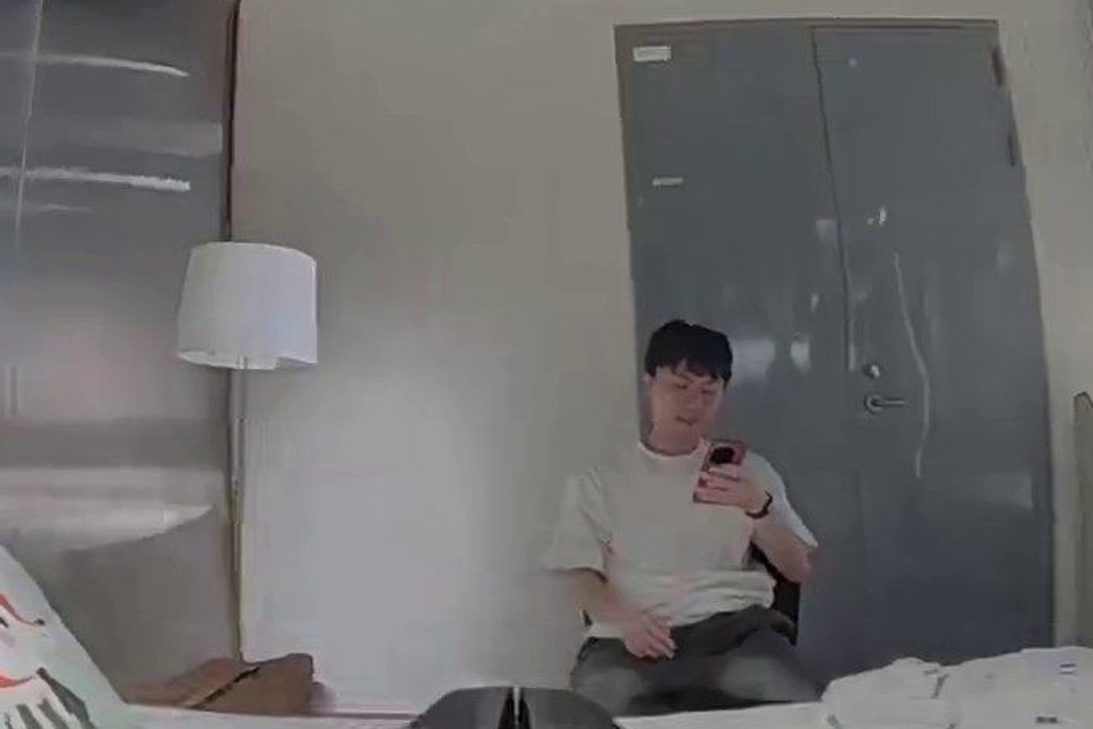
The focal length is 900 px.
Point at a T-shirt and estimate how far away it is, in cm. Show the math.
Location: (636, 519)
Edge pixels: (568, 481), (769, 576)
Apparent size = √((769 - 568)² + (576 - 481)²) = 222 px
Real size ≈ 48.6 cm
Depth = focal length × real size / apparent size = 900 × 48.6 / 222 = 197.0 cm
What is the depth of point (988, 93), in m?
2.953
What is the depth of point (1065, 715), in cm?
94.4
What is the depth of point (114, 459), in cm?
212.5
